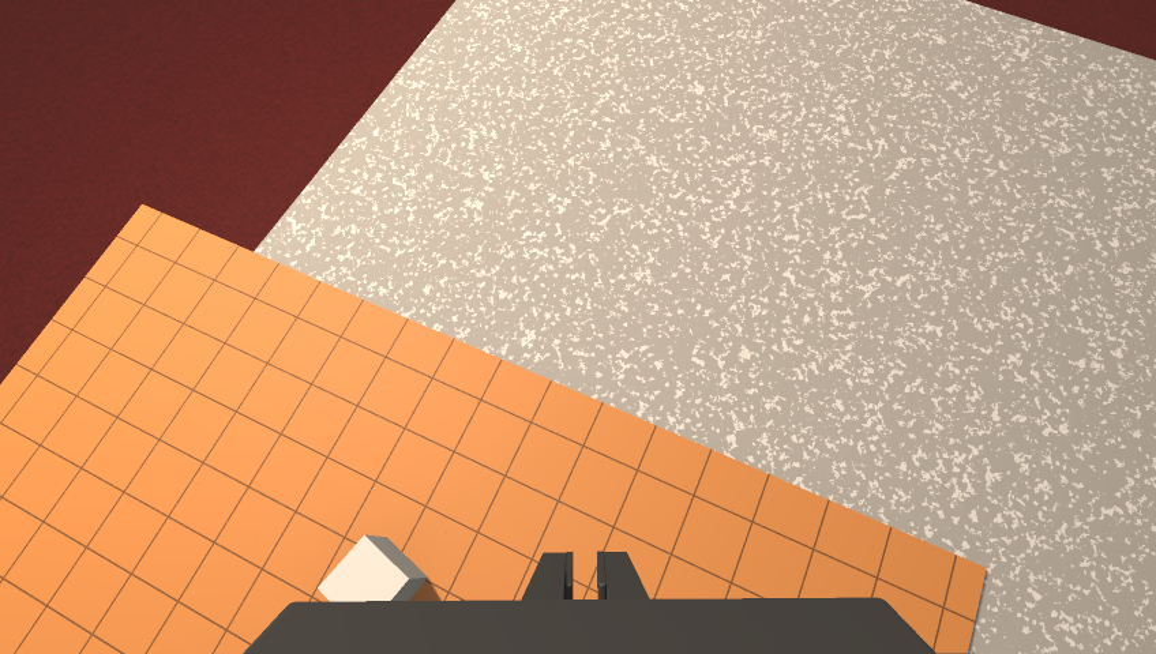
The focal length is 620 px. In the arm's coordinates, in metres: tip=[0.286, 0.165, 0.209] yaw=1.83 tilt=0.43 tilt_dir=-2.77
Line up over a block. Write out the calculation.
Block: pixel (374, 574)
Where the gripper would land: (602, 563)
Offset right in the image ≈ -0.113 m
Offset up in the image ≈ -0.004 m
Image right, in the arm's axes = (cos(yaw), sin(yaw)) = (cos(1.83), sin(1.83)) = (-0.256, 0.967)
Image up, in the arm's axes = (-sin(yaw), cos(yaw)) = (-0.967, -0.256)
Move = offset right × image right + offset up × image up = -0.113 × (-0.256, 0.967) + (-0.004) × (-0.967, -0.256) = (0.033, -0.108) m
New position = tip + move = (0.286, 0.165) + (0.033, -0.108) = (0.319, 0.057) m
Distance to move = √(0.033² + (-0.108)²) = 0.113 m
Lined up already (within 0.02 m)? 0.113 ≥ 0.02, so no
